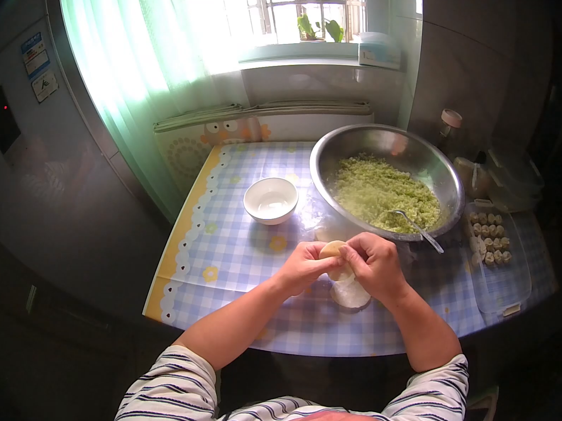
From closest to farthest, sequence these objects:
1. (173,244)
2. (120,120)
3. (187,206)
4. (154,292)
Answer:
(154,292), (173,244), (187,206), (120,120)

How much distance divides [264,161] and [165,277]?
406mm

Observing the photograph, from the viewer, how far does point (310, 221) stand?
434 millimetres

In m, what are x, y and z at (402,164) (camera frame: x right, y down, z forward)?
(0.329, -0.122, 0.512)

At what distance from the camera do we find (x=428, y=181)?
0.471 m

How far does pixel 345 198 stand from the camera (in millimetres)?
486

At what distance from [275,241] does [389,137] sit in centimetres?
35.8

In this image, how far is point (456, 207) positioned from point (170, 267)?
0.618 m

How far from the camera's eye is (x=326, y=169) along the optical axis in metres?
0.479

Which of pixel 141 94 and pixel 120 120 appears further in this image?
pixel 120 120

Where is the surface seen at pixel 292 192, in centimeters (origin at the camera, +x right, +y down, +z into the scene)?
(2.5, -3.9, 47.0)

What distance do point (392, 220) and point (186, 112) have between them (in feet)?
2.396

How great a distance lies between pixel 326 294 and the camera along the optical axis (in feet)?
1.199

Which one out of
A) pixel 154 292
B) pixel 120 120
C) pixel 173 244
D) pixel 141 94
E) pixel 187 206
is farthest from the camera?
pixel 120 120

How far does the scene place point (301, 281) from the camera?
309 millimetres

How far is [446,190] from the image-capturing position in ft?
1.330

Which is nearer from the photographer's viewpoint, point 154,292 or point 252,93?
point 154,292

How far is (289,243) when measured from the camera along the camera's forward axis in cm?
43.9

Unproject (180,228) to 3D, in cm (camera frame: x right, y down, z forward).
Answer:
(-24.3, 4.4, 48.7)

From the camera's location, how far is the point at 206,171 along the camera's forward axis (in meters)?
0.608

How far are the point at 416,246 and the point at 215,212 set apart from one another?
466 mm

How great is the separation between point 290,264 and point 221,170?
15.47 inches

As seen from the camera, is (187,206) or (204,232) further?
(187,206)
